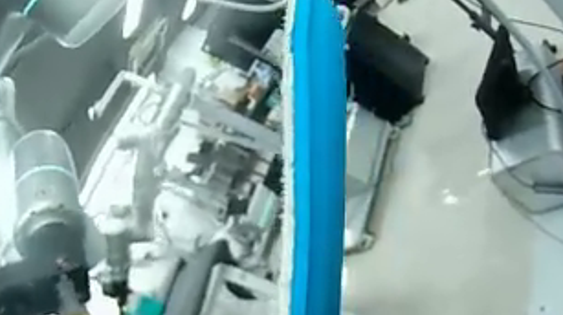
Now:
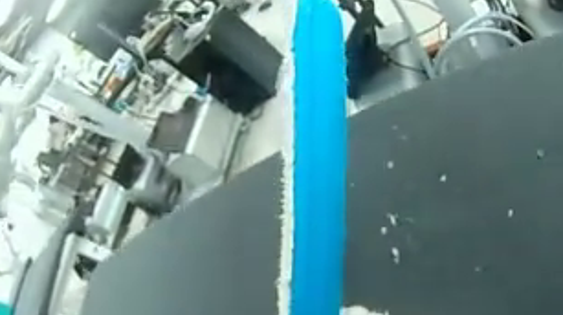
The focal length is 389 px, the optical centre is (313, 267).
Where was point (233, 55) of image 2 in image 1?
[375, 63]
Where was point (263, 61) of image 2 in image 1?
[406, 65]
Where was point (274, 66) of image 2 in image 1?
[416, 69]
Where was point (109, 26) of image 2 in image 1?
[241, 39]
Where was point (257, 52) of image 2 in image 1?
[399, 56]
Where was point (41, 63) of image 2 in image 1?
[175, 86]
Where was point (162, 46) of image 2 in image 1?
hidden
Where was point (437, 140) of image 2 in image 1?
out of view
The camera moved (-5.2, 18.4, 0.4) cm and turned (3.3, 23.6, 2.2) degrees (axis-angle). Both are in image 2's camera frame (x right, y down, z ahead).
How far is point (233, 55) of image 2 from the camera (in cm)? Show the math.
In image 1: (375, 63)
Lens distortion: too large to triangulate
Estimated depth ≈ 182.0 cm
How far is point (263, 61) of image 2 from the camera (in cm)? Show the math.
In image 1: (406, 65)
Lens distortion: too large to triangulate
Estimated depth ≈ 200.3 cm
